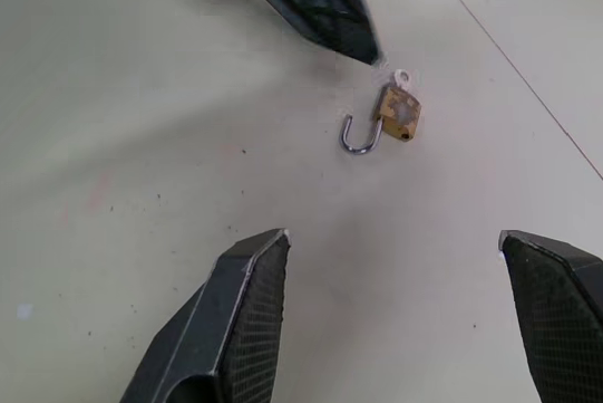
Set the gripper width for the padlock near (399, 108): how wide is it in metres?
0.023 m

